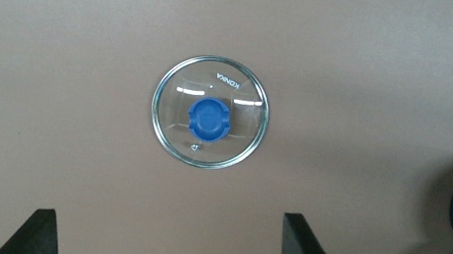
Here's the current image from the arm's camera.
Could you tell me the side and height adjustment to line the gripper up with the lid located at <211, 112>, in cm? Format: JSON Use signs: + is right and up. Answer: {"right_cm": 3.3, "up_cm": 0.1}
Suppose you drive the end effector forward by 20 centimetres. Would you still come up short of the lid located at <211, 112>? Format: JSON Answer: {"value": true}
